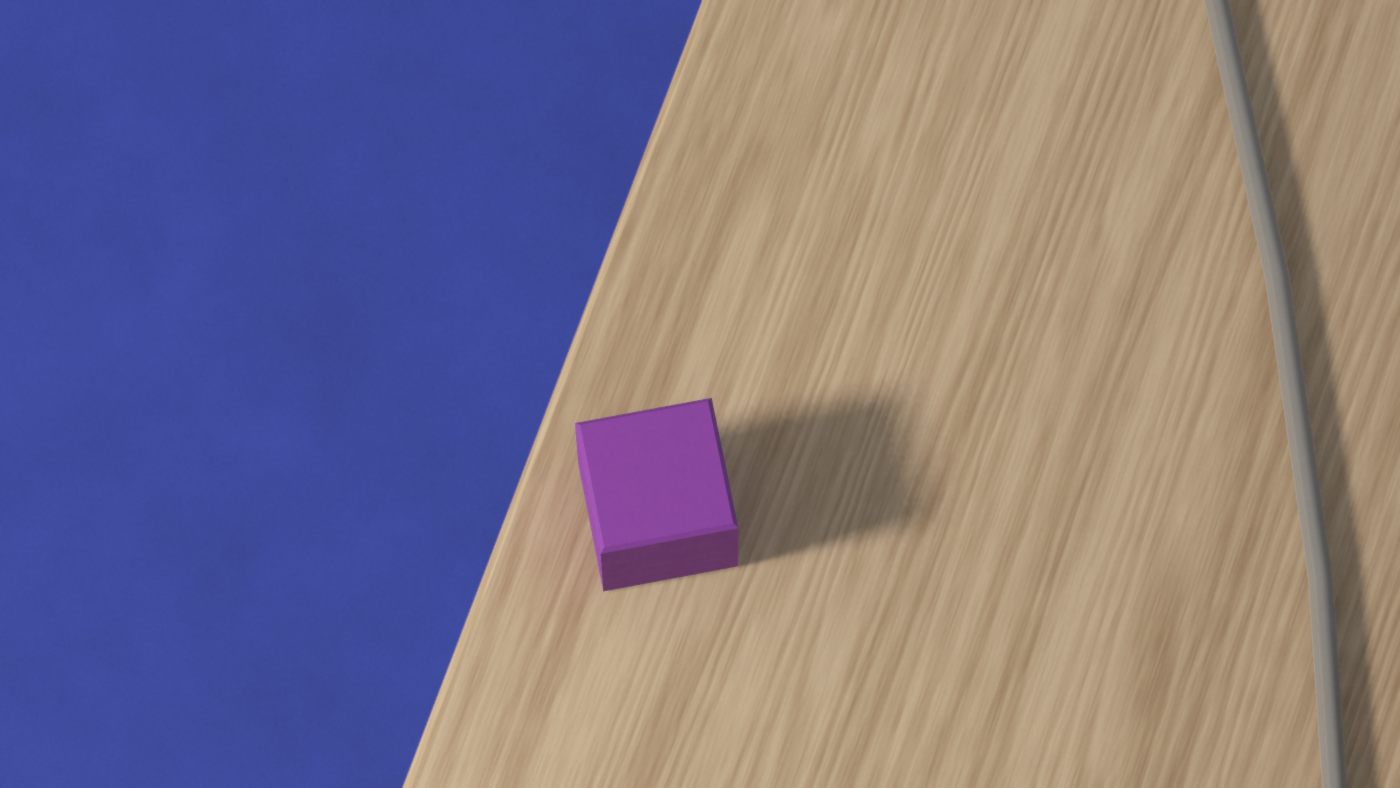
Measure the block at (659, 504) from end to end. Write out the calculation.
Actual size ≈ 3.9 cm
Edges: (642, 410), (673, 577)
Apparent size = sqrt((673 - 642)^2 + (577 - 410)^2) = 170 px
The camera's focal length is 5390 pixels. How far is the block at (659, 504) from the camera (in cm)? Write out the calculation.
Depth = focal length * actual size / apparent size = 5390 * 3.9 / 170 = 123.7 cm
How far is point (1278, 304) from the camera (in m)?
1.21
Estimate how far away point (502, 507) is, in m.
2.11
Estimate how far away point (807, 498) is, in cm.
120.1
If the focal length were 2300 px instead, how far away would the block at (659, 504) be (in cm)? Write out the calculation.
Depth = focal length * actual size / apparent size = 2300 * 3.9 / 170 = 52.8 cm
